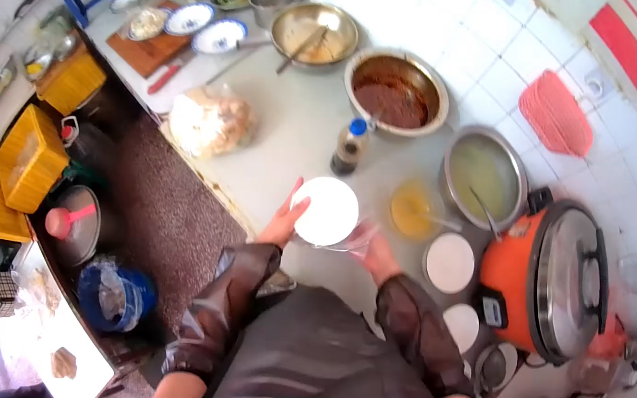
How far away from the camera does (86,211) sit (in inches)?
38.99

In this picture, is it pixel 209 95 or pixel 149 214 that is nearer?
pixel 209 95

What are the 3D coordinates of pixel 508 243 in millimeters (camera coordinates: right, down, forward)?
(434, 91, 538)

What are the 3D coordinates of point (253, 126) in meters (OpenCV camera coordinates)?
(-0.159, -0.180, 0.678)

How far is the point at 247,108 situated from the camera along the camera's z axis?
0.639 metres

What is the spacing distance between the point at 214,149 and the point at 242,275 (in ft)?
1.184

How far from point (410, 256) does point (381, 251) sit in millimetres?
140

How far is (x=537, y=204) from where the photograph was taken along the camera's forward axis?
0.524 m

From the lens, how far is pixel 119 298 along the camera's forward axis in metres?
1.014

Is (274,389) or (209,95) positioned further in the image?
(209,95)

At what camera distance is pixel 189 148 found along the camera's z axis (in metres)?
0.624

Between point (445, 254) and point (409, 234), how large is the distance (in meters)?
0.102

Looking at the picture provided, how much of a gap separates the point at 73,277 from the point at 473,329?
5.098 ft

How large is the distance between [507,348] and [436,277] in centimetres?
35.5

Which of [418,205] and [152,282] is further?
[152,282]

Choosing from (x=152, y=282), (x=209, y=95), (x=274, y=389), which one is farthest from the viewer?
(x=152, y=282)

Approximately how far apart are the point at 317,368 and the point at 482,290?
0.514 metres

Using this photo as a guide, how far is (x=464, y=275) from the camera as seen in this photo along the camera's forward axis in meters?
0.602

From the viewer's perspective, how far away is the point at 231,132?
2.029ft

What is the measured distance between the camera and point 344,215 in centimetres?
47.6

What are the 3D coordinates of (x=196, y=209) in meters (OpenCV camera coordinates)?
(-0.640, 0.048, 1.402)

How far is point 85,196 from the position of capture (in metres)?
1.020

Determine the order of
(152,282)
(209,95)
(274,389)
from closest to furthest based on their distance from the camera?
(274,389)
(209,95)
(152,282)
